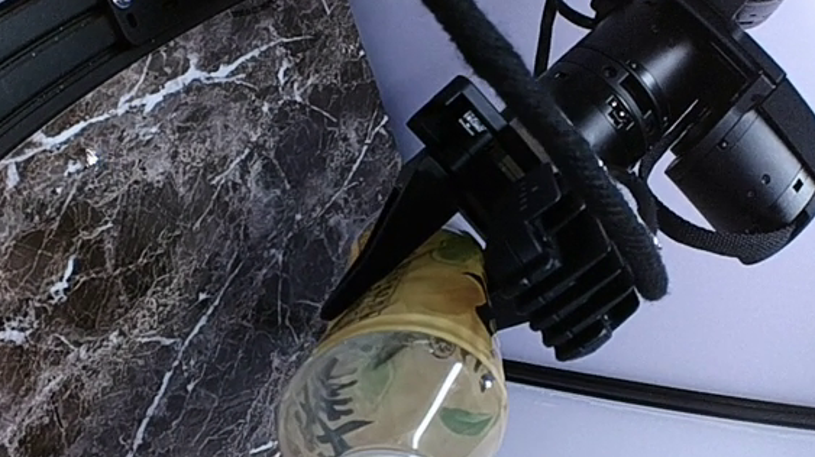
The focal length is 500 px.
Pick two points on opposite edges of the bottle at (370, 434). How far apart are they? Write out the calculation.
Physical size ≈ 6.1 cm
Endpoints: (280, 451), (506, 410)
Size in the image = √((506 − 280)² + (451 − 410)²) = 230 px
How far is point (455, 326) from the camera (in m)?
0.13
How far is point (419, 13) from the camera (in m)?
0.50
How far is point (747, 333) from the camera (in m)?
0.57
